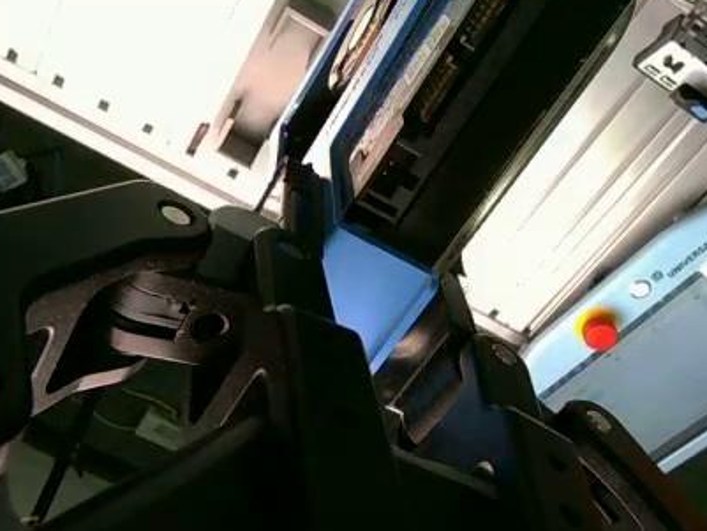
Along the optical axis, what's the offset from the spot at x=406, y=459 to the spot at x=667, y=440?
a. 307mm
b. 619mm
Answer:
b
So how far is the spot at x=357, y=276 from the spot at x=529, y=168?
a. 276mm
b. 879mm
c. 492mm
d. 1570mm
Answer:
c
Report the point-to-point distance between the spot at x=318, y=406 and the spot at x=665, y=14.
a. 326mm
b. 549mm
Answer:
b
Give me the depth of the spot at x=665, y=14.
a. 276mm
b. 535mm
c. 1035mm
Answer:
b
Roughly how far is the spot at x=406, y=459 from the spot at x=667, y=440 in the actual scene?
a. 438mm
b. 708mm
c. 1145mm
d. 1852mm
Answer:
b
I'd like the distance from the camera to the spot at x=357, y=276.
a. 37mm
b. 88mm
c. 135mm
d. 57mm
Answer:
c
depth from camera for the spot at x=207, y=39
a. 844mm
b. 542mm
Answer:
b
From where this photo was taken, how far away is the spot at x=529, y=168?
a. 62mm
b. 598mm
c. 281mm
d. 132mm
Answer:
b
